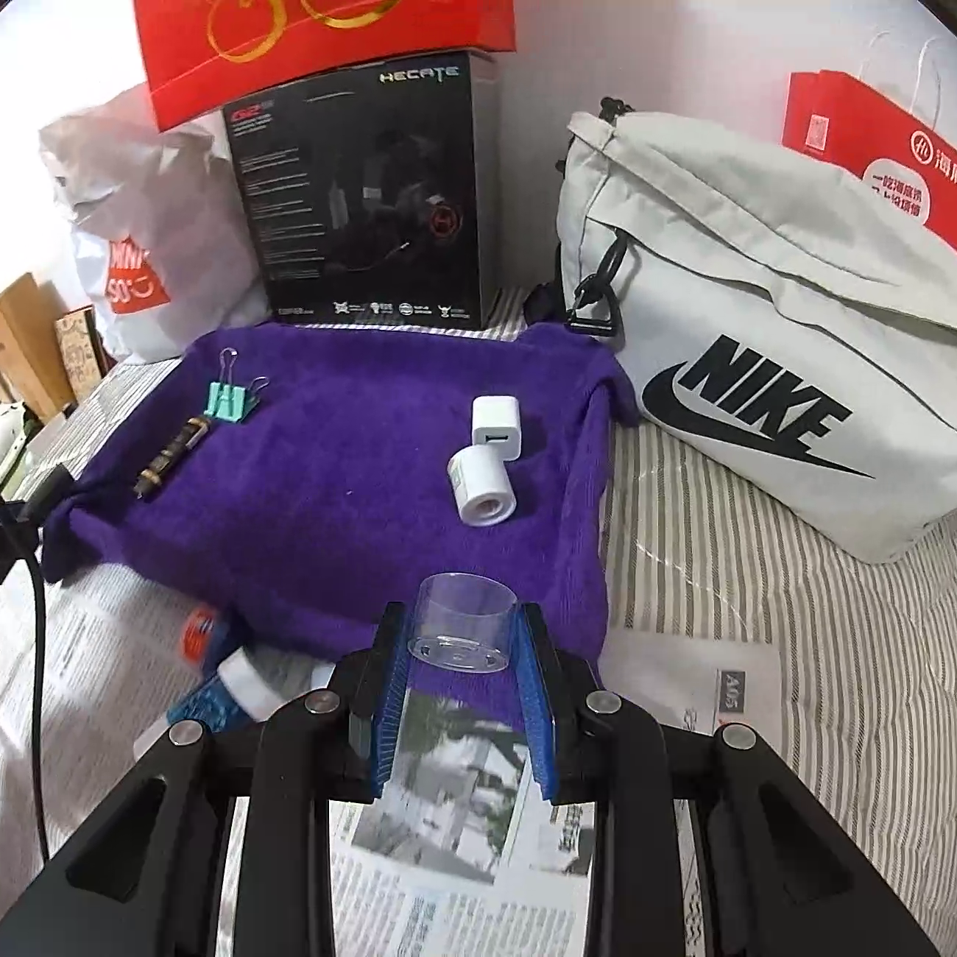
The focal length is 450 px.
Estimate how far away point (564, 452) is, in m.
0.259
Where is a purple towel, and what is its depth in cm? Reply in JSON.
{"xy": [312, 513], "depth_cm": 24.8}
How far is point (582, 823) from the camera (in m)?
0.145
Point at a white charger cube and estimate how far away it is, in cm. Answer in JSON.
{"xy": [496, 413], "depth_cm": 25.1}
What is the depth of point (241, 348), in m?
0.334
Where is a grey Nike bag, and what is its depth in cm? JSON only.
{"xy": [782, 320], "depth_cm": 17.5}
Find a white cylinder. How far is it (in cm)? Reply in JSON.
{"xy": [484, 496], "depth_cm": 21.6}
